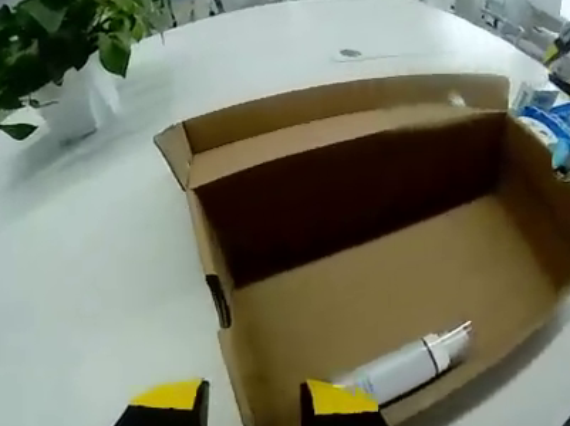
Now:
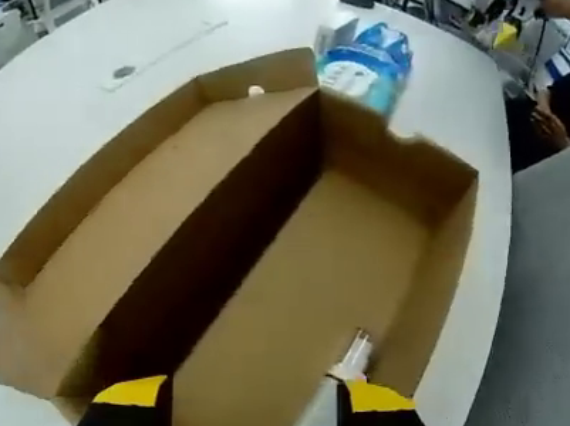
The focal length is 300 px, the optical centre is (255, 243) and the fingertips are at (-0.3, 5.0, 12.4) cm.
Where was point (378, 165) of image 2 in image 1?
[532, 200]
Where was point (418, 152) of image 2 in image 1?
[569, 189]
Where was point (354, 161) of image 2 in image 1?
[516, 193]
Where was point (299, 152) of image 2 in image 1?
[475, 165]
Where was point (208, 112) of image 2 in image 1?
[412, 104]
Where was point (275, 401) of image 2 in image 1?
[349, 345]
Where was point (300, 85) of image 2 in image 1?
[493, 108]
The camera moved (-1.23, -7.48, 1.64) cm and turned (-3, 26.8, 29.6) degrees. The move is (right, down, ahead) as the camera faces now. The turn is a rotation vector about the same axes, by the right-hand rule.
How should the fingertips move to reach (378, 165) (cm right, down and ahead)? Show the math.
In image 1: (532, 200)
Lens distortion: too large to triangulate
Estimated depth ~ 24.7 cm
Right of the camera ~ 11.0 cm
Down from the camera ~ -7.0 cm
Offset = (right, down, depth) - fingertips = (11.0, -7.0, 24.7) - (-0.3, 5.0, 12.4) = (11.3, -12.0, 12.3) cm
Between the fingers? no
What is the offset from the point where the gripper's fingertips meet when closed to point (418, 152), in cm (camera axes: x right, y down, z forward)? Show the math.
In image 1: (569, 189)
Lens distortion: too large to triangulate
Estimated depth ~ 20.9 cm
Right of the camera ~ 13.1 cm
Down from the camera ~ -7.4 cm
Offset = (right, down, depth) - fingertips = (13.1, -7.4, 20.9) - (-0.3, 5.0, 12.4) = (13.4, -12.4, 8.5) cm
Between the fingers? no
